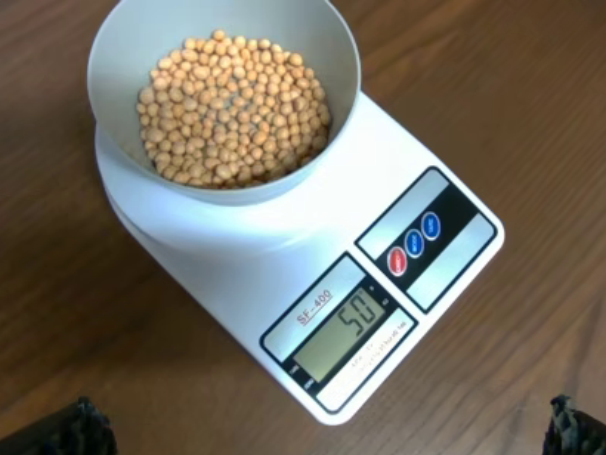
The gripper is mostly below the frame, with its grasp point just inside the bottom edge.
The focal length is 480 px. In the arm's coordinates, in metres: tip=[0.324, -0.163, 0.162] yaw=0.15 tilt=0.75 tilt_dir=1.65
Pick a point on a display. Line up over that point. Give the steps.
Display: at (355, 318)
Going straight down, the gripper lands at: (308, 421)
Gap right in the picture ≈ 0.023 m
Gap up in the picture ≈ 0.052 m
Picture right, in the arm's axes = (cos(yaw), sin(yaw)) = (cos(0.15), sin(0.15)) = (0.989, 0.149)
Picture up, in the arm's axes = (-sin(yaw), cos(yaw)) = (-0.149, 0.989)
Move = gap right · picture right + gap up · picture up = 0.023 · (0.989, 0.149) + 0.052 · (-0.149, 0.989) = (0.015, 0.055) m
New position = tip + move = (0.324, -0.163) + (0.015, 0.055) = (0.339, -0.108) m
Distance to move = √(0.015² + 0.055²) = 0.057 m
Lined up already (within 0.02 m)? 0.057 ≥ 0.02, so no
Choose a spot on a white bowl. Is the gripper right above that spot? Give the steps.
White bowl: at (145, 28)
Going straight down, the gripper lands at: (308, 421)
Gap right in the picture ≈ -0.084 m
Gap up in the picture ≈ 0.179 m
Picture right, in the arm's axes = (cos(yaw), sin(yaw)) = (cos(0.15), sin(0.15)) = (0.989, 0.149)
Picture up, in the arm's axes = (-sin(yaw), cos(yaw)) = (-0.149, 0.989)
Move = gap right · picture right + gap up · picture up = -0.084 · (0.989, 0.149) + 0.179 · (-0.149, 0.989) = (-0.110, 0.165) m
New position = tip + move = (0.324, -0.163) + (-0.110, 0.165) = (0.214, 0.002) m
Distance to move = √((-0.110)² + 0.165²) = 0.198 m
Lined up (within 0.02 m)? 0.198 ≥ 0.02, so no
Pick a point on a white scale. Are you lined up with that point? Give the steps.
White scale: at (330, 268)
Going straight down, the gripper lands at: (308, 421)
Gap right in the picture ≈ 0.009 m
Gap up in the picture ≈ 0.079 m
Picture right, in the arm's axes = (cos(yaw), sin(yaw)) = (cos(0.15), sin(0.15)) = (0.989, 0.149)
Picture up, in the arm's axes = (-sin(yaw), cos(yaw)) = (-0.149, 0.989)
Move = gap right · picture right + gap up · picture up = 0.009 · (0.989, 0.149) + 0.079 · (-0.149, 0.989) = (-0.003, 0.079) m
New position = tip + move = (0.324, -0.163) + (-0.003, 0.079) = (0.321, -0.084) m
Distance to move = √((-0.003)² + 0.079²) = 0.079 m
Lined up (within 0.02 m)? 0.079 ≥ 0.02, so no
